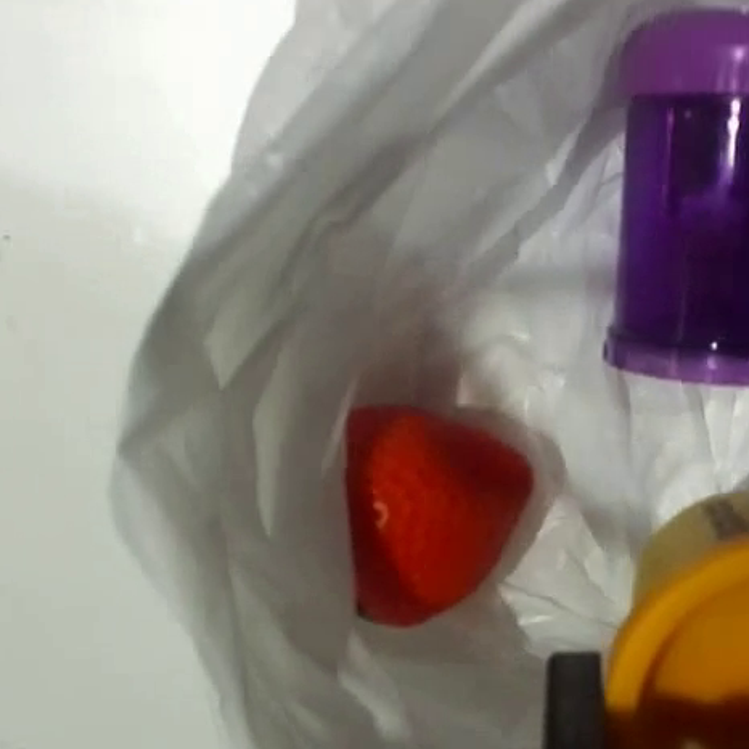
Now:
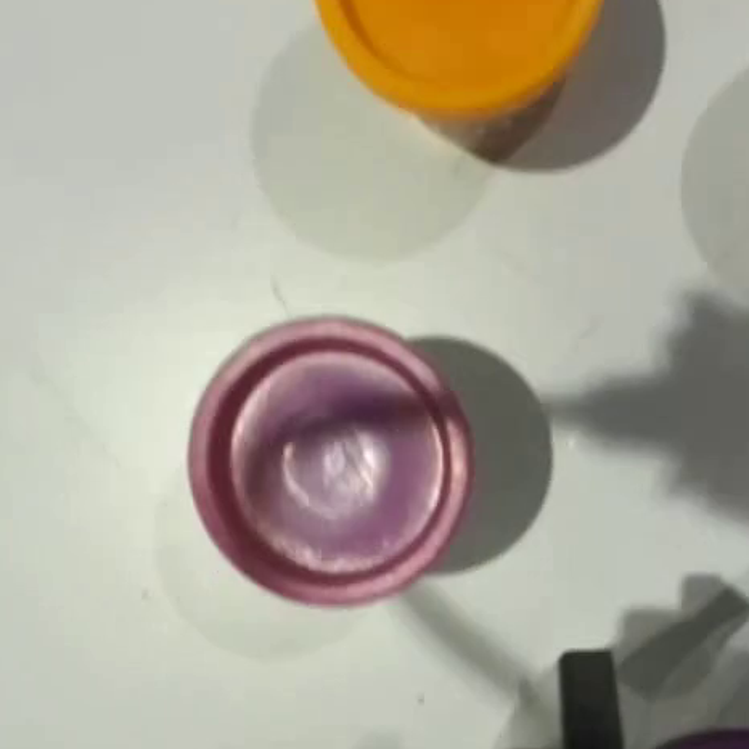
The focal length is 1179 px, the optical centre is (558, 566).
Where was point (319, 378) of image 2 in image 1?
out of view
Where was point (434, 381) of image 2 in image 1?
out of view
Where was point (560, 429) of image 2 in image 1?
out of view
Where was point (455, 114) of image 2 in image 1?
out of view
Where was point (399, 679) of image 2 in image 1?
out of view
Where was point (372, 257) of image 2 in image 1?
out of view
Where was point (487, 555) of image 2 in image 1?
out of view
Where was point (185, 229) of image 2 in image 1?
out of view
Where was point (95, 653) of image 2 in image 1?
out of view
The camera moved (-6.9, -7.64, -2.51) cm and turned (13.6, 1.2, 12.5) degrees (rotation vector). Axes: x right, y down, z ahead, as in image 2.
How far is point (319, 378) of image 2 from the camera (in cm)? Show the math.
In image 1: out of view, so can't triangulate
Depth ≈ 21.1 cm
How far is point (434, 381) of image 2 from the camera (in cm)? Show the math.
In image 1: out of view, so can't triangulate
Depth ≈ 21.0 cm
